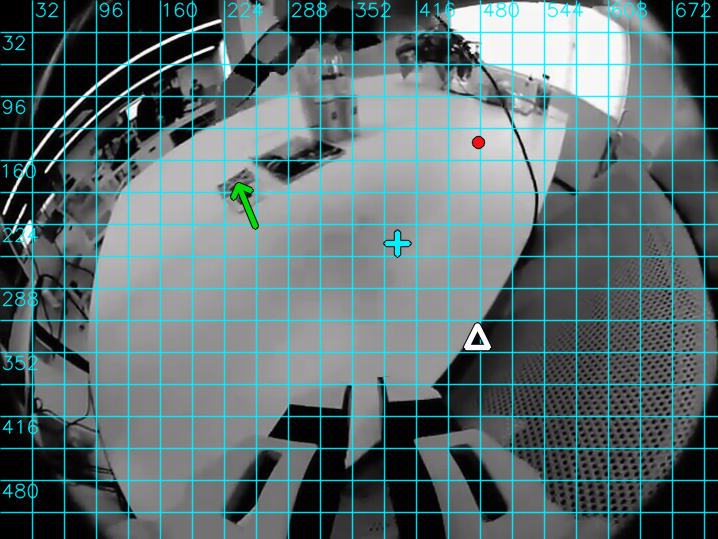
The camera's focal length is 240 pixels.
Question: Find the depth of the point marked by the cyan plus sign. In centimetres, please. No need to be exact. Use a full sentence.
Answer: In this image, the depth of the point marked by the cyan plus sign is roughly 23 cm.

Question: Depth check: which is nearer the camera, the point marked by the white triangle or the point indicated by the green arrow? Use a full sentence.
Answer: Between the point marked by the white triangle and the point indicated by the green arrow, the lens is nearest to the point marked by the white triangle.

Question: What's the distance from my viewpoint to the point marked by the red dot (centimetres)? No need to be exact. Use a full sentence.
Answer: From the lens, the point marked by the red dot is about 38 cm away.

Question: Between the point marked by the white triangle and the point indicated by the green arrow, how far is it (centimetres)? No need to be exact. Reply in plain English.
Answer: Straight-line distance, the point indicated by the green arrow to the point marked by the white triangle: 38 cm.

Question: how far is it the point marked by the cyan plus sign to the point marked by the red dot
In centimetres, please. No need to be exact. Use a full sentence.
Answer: The actual distance between the point marked by the cyan plus sign and the point marked by the red dot is close to 34 cm.

